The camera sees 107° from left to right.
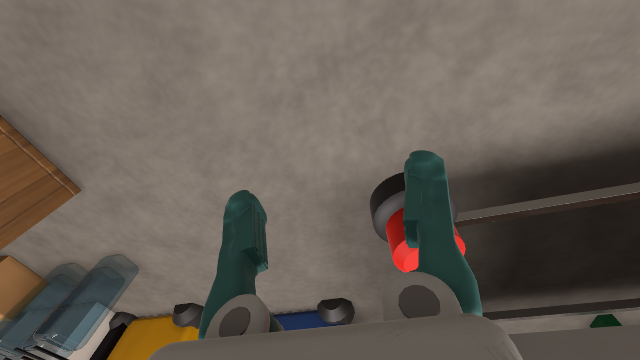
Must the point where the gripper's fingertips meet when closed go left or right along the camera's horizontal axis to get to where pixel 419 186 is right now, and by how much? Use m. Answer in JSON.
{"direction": "right", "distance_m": 0.034}

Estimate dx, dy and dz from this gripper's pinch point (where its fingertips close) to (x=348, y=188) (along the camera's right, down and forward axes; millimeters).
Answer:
(151, 42, 1188)

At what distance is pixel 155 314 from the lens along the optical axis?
2266 millimetres

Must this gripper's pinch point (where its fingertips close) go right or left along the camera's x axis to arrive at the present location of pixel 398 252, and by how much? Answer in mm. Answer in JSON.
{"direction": "right", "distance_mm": 48}

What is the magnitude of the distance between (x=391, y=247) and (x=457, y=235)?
0.043 meters

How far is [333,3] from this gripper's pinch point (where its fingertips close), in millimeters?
950

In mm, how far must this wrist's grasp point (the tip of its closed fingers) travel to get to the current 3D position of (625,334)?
950

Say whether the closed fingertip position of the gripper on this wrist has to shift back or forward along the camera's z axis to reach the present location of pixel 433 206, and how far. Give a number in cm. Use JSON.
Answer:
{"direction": "back", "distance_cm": 3.9}

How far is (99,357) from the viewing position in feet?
6.546

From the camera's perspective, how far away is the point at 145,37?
36.35 inches

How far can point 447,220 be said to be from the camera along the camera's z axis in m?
0.078

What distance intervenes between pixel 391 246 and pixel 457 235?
0.141ft

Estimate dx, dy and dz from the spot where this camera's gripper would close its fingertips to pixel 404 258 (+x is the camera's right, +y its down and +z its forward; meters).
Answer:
(0.052, 0.048, 0.038)

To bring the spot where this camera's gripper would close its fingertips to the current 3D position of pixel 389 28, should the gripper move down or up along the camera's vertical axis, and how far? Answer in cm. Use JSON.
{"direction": "up", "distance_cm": 55.7}

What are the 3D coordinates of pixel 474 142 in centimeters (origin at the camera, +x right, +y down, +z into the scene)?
(72.4, -17.6, 112.6)

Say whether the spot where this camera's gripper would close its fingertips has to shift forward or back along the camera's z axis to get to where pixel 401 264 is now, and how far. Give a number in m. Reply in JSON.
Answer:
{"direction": "forward", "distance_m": 0.043}

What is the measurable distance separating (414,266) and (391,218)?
0.119 ft

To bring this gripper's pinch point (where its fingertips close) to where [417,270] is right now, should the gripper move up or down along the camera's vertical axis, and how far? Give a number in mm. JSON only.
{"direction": "down", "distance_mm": 22}

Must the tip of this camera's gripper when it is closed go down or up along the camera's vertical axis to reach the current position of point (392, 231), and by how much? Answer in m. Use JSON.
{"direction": "down", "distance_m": 0.033}

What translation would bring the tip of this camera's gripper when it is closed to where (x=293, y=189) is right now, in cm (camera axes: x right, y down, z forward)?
(-15.2, 4.8, 120.7)
